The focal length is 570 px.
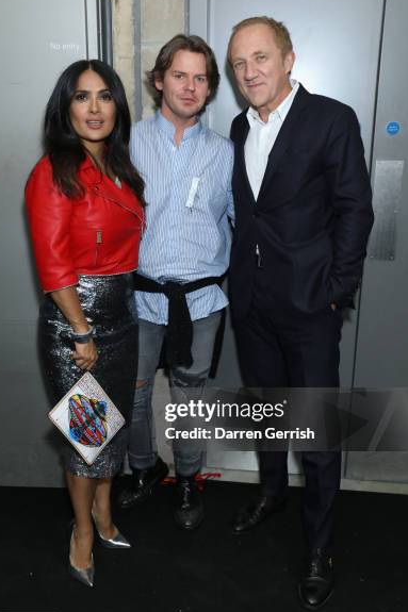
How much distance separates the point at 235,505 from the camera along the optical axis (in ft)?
8.01

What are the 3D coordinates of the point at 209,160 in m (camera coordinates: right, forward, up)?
(0.02, 2.00, 0.51)

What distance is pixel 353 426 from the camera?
2595 mm

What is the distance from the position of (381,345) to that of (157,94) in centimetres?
141

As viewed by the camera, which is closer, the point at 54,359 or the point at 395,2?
the point at 54,359

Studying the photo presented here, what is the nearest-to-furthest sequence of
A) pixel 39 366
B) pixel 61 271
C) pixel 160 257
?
1. pixel 61 271
2. pixel 160 257
3. pixel 39 366

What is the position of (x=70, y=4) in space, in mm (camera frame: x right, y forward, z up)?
(-494, 2106, 1118)

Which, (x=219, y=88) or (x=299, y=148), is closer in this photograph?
(x=299, y=148)

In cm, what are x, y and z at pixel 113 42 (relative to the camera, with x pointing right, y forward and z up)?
(-36, 225, 105)

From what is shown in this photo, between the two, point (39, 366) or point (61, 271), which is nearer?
point (61, 271)

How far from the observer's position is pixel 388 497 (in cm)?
252

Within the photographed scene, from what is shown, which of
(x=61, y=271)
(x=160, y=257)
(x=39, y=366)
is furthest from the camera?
(x=39, y=366)

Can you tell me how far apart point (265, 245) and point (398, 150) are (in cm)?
80

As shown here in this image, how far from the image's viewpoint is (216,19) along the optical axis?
7.40 feet

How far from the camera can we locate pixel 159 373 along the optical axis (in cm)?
256

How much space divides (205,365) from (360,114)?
1179mm

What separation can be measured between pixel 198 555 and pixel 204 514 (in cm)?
25

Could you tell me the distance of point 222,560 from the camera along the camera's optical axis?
2.10 m

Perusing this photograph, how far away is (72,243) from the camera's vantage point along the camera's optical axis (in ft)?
5.61

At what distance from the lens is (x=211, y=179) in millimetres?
2008

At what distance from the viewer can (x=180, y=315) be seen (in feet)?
6.68

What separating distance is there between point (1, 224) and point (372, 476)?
1987 millimetres

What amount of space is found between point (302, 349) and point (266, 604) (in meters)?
0.87
